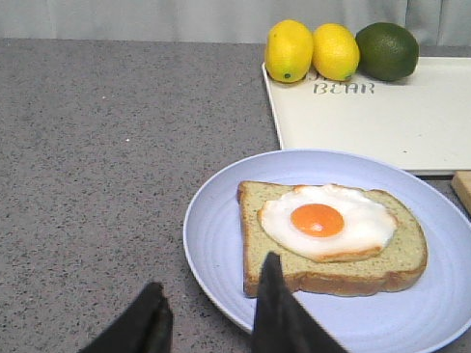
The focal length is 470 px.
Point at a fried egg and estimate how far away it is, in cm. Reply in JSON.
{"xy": [328, 222], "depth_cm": 36.1}
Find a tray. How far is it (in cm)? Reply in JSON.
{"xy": [437, 121], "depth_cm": 55.2}
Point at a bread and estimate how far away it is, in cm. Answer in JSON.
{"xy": [392, 270], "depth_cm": 34.3}
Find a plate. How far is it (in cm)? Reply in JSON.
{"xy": [386, 328], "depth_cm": 32.9}
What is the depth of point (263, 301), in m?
0.122
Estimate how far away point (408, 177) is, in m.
0.418
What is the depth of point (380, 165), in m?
0.431
